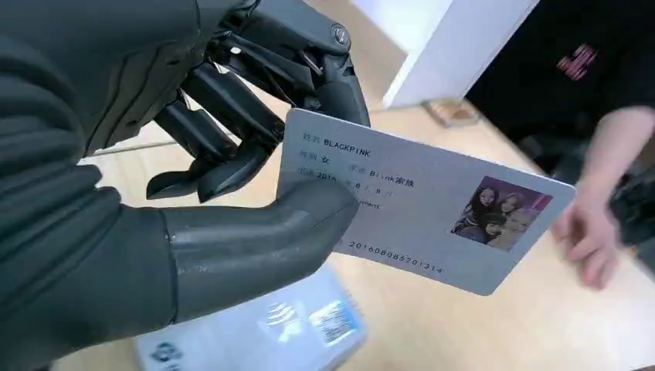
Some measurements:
What depth does the camera see the surface at x=143, y=178 at? Round it.

24 cm

What is the distance between the camera and the surface at x=614, y=167? Round it.

47 cm

How far is the surface at x=593, y=179 from where the picture was taken? Round it.

46 cm

how far behind the surface at x=573, y=261, depth-wise, is the surface at x=625, y=153? Round it.

8 cm

Where along the depth axis is the surface at x=585, y=231, counting from the camera? Round it.

42 cm

